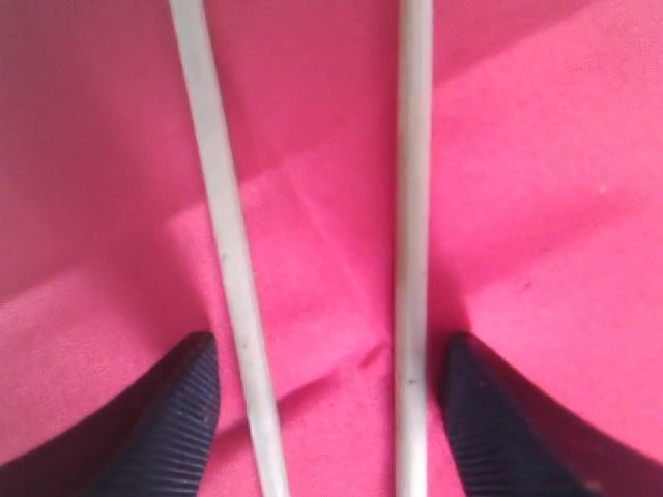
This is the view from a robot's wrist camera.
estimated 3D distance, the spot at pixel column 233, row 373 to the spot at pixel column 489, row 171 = 75 mm.
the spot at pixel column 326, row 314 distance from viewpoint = 119 mm.
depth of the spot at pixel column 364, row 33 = 110 mm.
